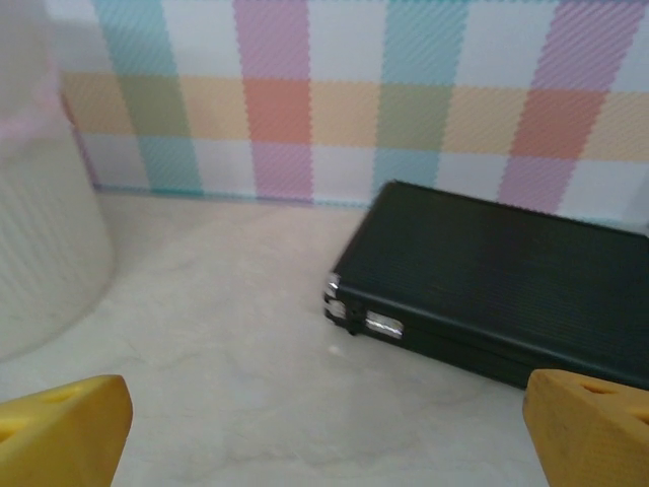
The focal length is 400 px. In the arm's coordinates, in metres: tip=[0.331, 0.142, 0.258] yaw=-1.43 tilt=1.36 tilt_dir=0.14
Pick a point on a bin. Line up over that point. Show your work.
Bin: at (42, 242)
Where the gripper would land: below the picture
Offset right in the picture ≈ -0.245 m
Offset up in the picture ≈ 0.219 m
Picture right, in the arm's axes = (cos(yaw), sin(yaw)) = (cos(-1.43), sin(-1.43)) = (0.140, -0.990)
Picture up, in the arm's axes = (-sin(yaw), cos(yaw)) = (0.990, 0.140)
Move = offset right · picture right + offset up · picture up = -0.245 · (0.140, -0.990) + 0.219 · (0.990, 0.140) = (0.183, 0.273) m
New position = tip + move = (0.331, 0.142) + (0.183, 0.273) = (0.514, 0.415) m
Distance to move = √(0.183² + 0.273²) = 0.329 m
Already lined up (within 0.02 m)? 0.329 ≥ 0.02, so no
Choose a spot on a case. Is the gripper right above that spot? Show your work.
Case: at (487, 283)
Where the gripper would land: below the picture
Offset right in the picture ≈ 0.151 m
Offset up in the picture ≈ 0.214 m
Picture right, in the arm's axes = (cos(yaw), sin(yaw)) = (cos(-1.43), sin(-1.43)) = (0.140, -0.990)
Picture up, in the arm's axes = (-sin(yaw), cos(yaw)) = (0.990, 0.140)
Move = offset right · picture right + offset up · picture up = 0.151 · (0.140, -0.990) + 0.214 · (0.990, 0.140) = (0.233, -0.120) m
New position = tip + move = (0.331, 0.142) + (0.233, -0.120) = (0.564, 0.022) m
Distance to move = √(0.233² + (-0.120)²) = 0.262 m
Lined up (within 0.02 m)? 0.262 ≥ 0.02, so no
